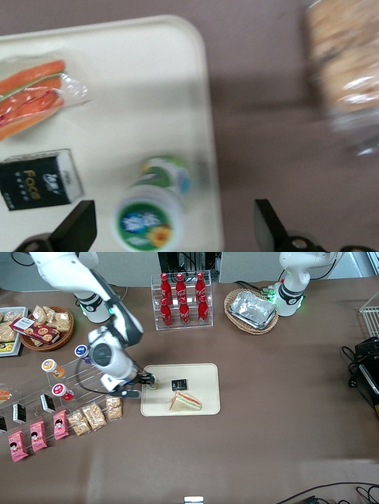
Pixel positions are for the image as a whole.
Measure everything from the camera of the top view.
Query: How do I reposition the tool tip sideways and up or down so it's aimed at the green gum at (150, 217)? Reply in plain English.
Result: Before approaching the green gum at (150, 217), the arm must first move 1.9 cm to the left and 2.1 cm down.
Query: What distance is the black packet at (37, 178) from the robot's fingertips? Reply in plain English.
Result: The distance separating the black packet at (37, 178) from the fingertips is 18.8 cm.
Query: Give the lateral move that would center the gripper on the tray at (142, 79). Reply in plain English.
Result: The lateral shift required before the jaws line up with the tray at (142, 79) is 4.2 cm to the left.
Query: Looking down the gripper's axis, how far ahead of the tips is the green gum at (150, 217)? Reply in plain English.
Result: The approach depth from the fingertips to the green gum at (150, 217) is about 2.1 cm.
